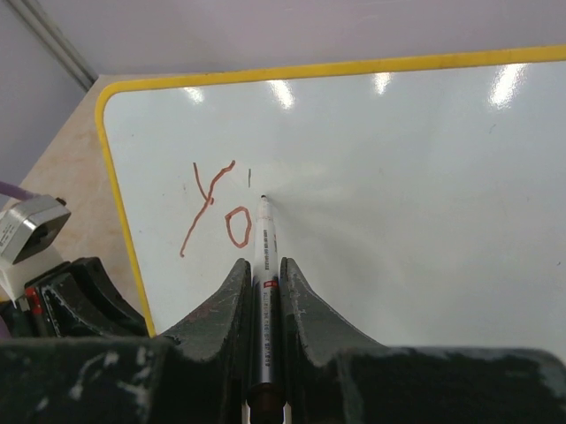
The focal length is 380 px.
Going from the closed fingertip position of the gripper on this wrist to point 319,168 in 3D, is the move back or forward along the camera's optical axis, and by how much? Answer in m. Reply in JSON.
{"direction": "forward", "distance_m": 0.051}

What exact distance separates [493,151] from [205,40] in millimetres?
540

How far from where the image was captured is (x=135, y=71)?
2.340ft

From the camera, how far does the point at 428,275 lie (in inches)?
7.83

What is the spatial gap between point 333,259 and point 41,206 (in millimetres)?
216

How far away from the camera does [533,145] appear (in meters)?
0.157

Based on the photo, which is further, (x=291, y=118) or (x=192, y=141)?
(x=192, y=141)

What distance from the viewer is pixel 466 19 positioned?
1.480ft

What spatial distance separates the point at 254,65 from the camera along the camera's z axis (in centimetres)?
61.3

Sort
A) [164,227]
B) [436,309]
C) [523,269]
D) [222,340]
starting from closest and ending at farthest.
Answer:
[222,340] → [523,269] → [436,309] → [164,227]

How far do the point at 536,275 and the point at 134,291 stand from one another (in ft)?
1.330

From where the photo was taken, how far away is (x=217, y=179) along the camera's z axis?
0.226 meters

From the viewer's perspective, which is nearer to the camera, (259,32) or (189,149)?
(189,149)

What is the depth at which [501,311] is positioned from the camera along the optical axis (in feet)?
0.624

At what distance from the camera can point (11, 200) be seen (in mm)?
609

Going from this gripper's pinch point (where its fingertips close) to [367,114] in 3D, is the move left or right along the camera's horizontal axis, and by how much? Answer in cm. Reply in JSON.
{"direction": "right", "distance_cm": 4.5}

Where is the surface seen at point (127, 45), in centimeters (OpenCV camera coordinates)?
(-27.0, -29.1, 66.1)

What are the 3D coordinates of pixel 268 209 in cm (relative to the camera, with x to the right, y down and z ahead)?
(-0.7, -0.1, 19.4)

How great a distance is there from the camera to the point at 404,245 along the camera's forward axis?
0.198m

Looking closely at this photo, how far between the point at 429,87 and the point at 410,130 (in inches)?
0.79

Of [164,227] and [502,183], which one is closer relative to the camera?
[502,183]

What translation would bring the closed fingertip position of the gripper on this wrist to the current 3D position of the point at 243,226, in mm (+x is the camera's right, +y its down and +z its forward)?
(-19, -13, 83)

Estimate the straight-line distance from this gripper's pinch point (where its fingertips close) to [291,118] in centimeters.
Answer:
8.4

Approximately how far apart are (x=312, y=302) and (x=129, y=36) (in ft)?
2.236

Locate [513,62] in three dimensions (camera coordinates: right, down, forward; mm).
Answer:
(91, -59, 151)

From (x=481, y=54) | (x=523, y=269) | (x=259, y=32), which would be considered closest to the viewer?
(x=481, y=54)

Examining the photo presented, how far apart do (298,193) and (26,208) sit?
0.196 meters
